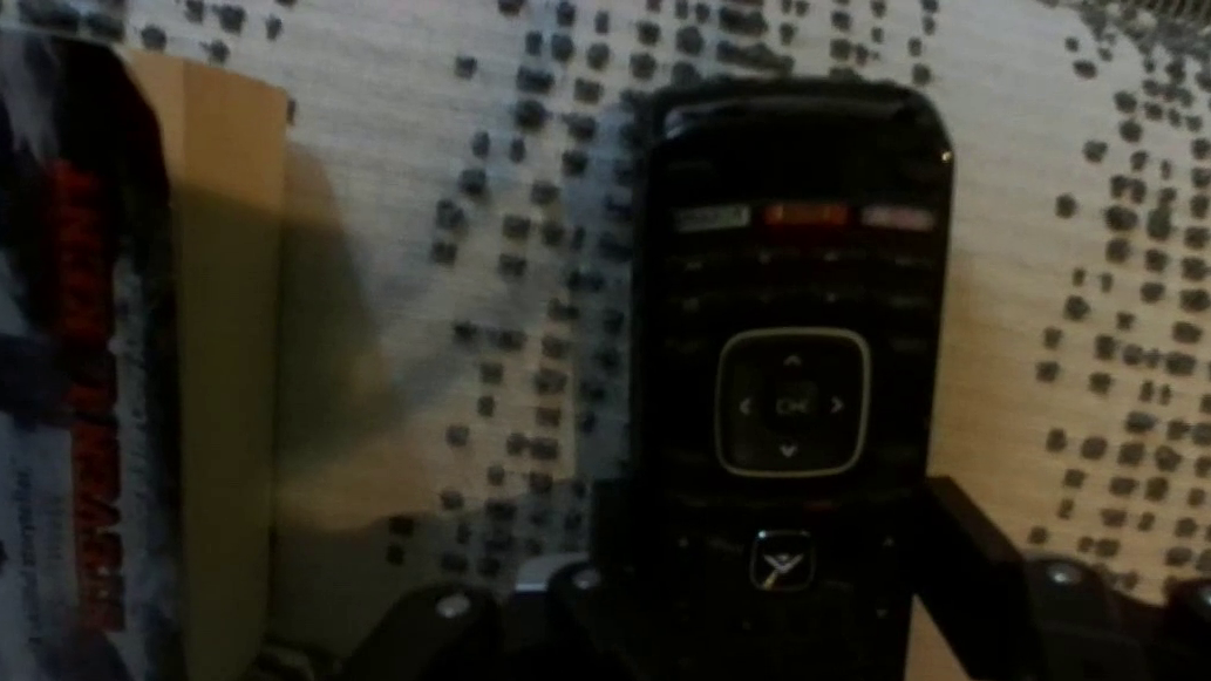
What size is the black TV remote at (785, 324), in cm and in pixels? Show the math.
Physical span: about 10.4 cm
Opposite edges: (760, 668), (804, 81)
Span in pixels = sqrt((804 - 760)^2 + (668 - 81)^2) = 589 px
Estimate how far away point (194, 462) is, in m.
0.135
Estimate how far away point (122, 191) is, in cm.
11.8
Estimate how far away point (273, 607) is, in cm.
17.2
